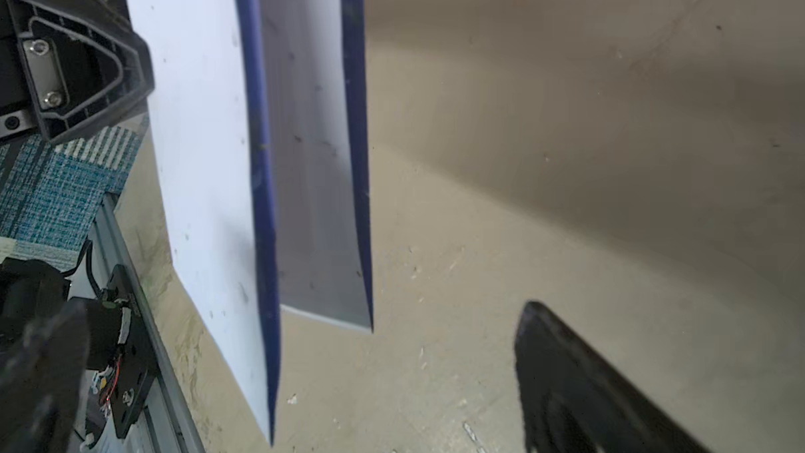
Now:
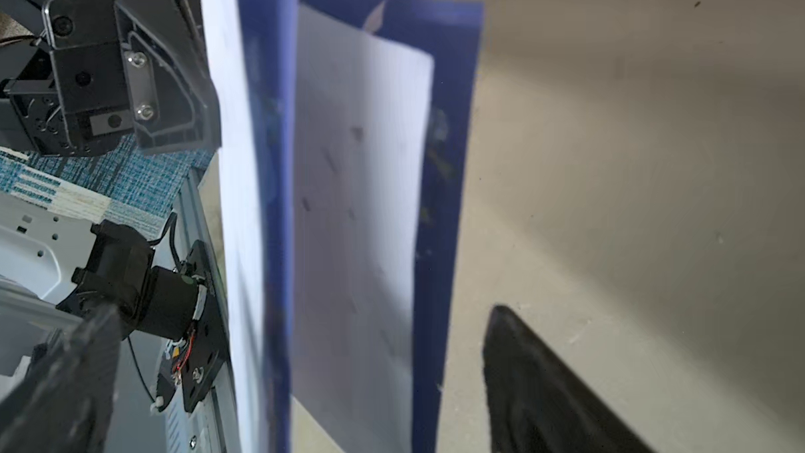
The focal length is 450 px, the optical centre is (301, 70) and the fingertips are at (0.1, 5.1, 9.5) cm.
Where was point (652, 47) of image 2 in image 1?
[492, 12]
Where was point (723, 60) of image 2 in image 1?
[540, 16]
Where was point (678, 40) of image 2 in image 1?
[509, 4]
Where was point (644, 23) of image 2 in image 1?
out of view
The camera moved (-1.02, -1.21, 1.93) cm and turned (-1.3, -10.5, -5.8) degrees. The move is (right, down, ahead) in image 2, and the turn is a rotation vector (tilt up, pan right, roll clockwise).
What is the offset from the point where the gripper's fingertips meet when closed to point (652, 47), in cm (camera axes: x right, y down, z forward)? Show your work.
Same point in image 1: (492, 12)
Lens distortion: small
Without the rotation = (492, 12) rotated by (1.3, 10.5, 5.8) degrees = (606, 21)
Shift in x = 606 - 652 = -46 px
Pixels from centre = 606 - 301 = 305 px
Depth = (focal length · move right - pixels from centre · move ahead) / shift = (450 · (-1.02) - 305 · 1.93) / (-46) = (-459 - 588.65) / (-46) = -1047.65 / (-46) = 22.8 cm
Right of the camera = (x - centre x) · depth / focal length = (652 - 301) · 22.8 / 450 = 17.8 cm
Down from the camera = (y - centre y) · depth / focal length = (47 - 70) · 22.8 / 450 = -1.2 cm
Offset = (right, down, depth) - fingertips = (17.8, -1.2, 22.8) - (0.1, 5.1, 9.5) = (17.7, -6.3, 13.3) cm
Between the fingers? no
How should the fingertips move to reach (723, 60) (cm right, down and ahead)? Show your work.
Same point in image 1: (540, 16)
Lens distortion: small
Without the rotation = (540, 16) rotated by (1.3, 10.5, 5.8) degrees = (665, 30)
Shift in x = 665 - 723 = -58 px
Pixels from centre = 665 - 301 = 364 px
Depth = (focal length · move right - pixels from centre · move ahead) / shift = (450 · (-1.02) - 364 · 1.93) / (-58) = (-459 - 702.52) / (-58) = -1161.52 / (-58) = 20.0 cm
Right of the camera = (x - centre x) · depth / focal length = (723 - 301) · 20.0 / 450 = 18.8 cm
Down from the camera = (y - centre y) · depth / focal length = (60 - 70) · 20.0 / 450 = -0.4 cm
Offset = (right, down, depth) - fingertips = (18.8, -0.4, 20.0) - (0.1, 5.1, 9.5) = (18.7, -5.5, 10.5) cm
Between the fingers? no
